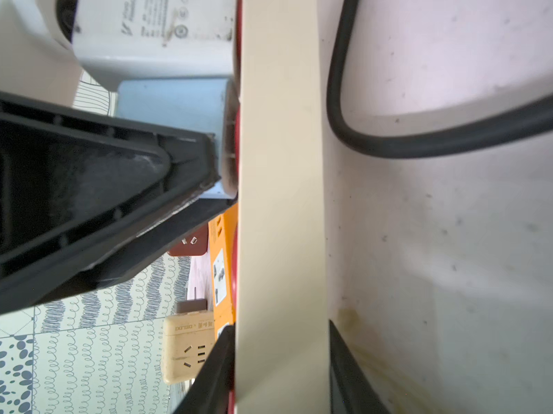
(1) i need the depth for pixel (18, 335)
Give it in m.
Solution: 0.432
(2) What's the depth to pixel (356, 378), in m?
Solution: 0.065
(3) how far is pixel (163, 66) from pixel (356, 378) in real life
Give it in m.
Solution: 0.113
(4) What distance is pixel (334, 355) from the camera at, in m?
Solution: 0.073
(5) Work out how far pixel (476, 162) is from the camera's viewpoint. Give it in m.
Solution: 0.067
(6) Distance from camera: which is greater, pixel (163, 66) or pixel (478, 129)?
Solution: pixel (163, 66)
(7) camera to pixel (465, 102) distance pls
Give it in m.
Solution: 0.068
